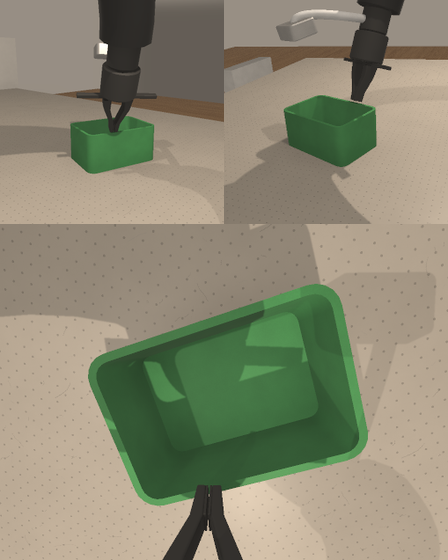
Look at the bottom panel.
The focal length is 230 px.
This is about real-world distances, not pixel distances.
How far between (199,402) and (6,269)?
191mm

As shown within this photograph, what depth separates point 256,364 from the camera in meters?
0.188

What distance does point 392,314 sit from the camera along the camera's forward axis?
0.580 feet

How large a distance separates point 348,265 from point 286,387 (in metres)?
0.102

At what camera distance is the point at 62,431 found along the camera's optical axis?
0.213 m

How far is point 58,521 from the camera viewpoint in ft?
0.769

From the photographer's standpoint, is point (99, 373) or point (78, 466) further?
point (78, 466)

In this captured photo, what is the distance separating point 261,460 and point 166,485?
67 mm

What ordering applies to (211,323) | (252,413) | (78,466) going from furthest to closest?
1. (78,466)
2. (252,413)
3. (211,323)

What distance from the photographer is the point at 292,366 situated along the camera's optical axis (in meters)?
0.186

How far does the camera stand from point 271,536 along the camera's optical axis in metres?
0.224

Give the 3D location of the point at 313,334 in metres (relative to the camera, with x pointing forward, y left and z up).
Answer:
(0.153, -0.061, 0.039)

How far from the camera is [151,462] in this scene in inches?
6.38

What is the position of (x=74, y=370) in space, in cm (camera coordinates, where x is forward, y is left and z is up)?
(20.0, 13.2, 1.9)

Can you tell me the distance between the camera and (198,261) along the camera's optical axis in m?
0.176

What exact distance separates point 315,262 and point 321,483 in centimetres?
18.7

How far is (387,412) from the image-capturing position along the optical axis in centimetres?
19.3

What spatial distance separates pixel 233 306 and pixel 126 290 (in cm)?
8.8

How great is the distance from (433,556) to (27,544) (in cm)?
41.3

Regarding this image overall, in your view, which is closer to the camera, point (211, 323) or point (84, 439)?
point (211, 323)

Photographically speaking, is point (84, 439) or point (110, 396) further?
point (84, 439)

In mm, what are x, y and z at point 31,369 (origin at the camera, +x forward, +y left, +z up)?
(202, 171, 20)

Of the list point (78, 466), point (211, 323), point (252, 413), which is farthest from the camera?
point (78, 466)
